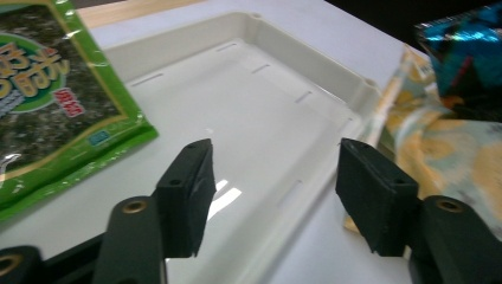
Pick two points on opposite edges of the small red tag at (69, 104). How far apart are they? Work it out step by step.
Actual size ≈ 2.0 cm
Endpoints: (60, 90), (77, 115)
Apparent size = √((77 − 60)² + (115 − 90)²) = 30 px
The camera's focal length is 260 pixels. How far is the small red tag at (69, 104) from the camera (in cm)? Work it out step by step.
Distance = focal length × actual size / apparent size = 260 × 2.0 / 30 = 17.3 cm
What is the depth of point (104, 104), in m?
0.186
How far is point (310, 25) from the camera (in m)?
0.433
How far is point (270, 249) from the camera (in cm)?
17.4
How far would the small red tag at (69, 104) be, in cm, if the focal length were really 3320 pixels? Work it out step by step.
Distance = focal length × actual size / apparent size = 3320 × 2.0 / 30 = 221.3 cm
